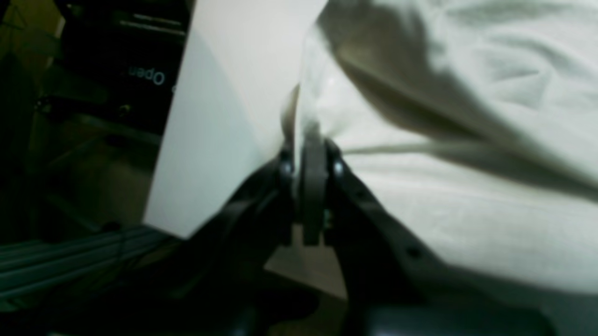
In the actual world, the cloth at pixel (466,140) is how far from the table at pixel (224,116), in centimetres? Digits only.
19.6
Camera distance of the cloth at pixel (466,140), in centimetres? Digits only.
17.2
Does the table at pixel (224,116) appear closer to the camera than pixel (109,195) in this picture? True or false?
True.
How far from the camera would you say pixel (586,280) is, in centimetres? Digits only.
16.1
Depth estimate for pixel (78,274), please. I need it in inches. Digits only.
17.6
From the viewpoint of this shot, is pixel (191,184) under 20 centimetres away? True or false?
False.
